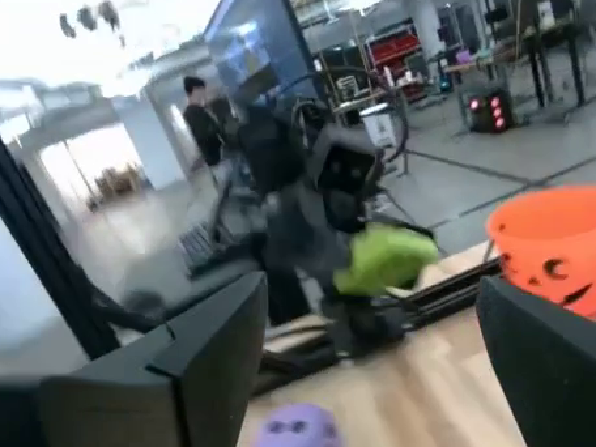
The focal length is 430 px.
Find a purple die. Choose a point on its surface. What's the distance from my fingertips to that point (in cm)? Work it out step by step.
Where the fingertips would meet: pixel (374, 291), depth ≈ 10.9 cm
Purple die: pixel (299, 428), depth ≈ 48.4 cm
Forward = object depth − fingertip depth = 48.4 − 10.9 = 37.5 cm
Right of the fingertips ≈ -4.9 cm
Down from the fingertips ≈ 22.1 cm
Total distance = √(forward² + right² + down²) = √(37.5² + (-4.9)² + 22.1²) = 43.8 cm
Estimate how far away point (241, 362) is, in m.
0.085
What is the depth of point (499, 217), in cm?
64.7
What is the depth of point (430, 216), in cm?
340.7
